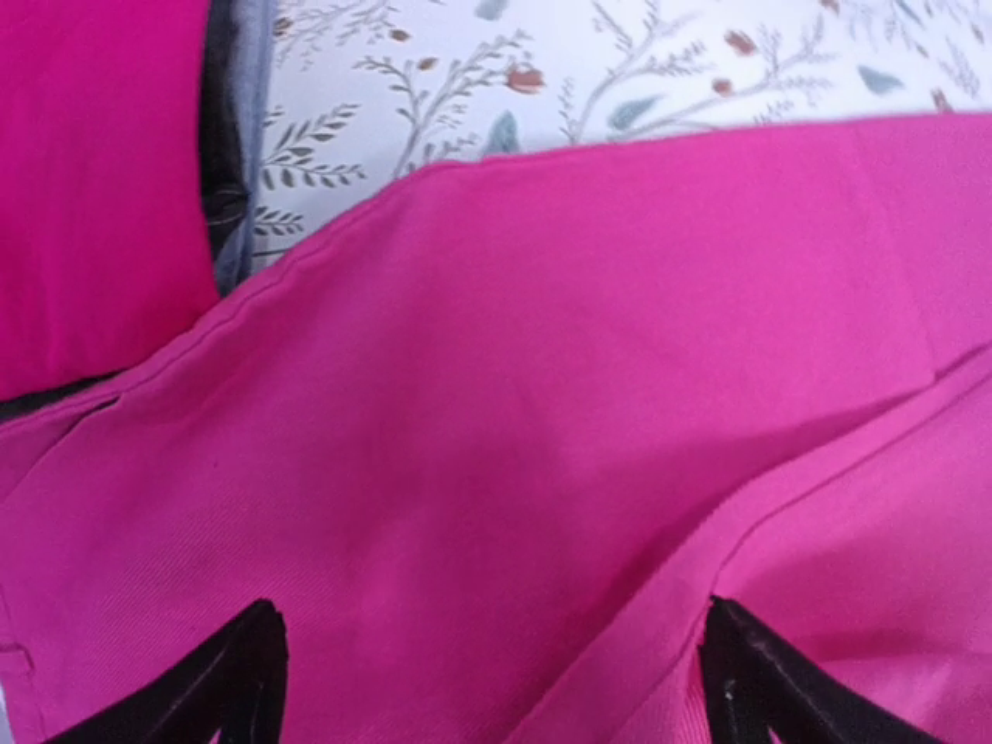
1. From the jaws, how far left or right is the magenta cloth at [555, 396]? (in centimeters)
Estimate: 2.0 cm right.
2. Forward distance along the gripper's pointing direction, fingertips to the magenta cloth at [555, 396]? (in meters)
Estimated 0.086 m.
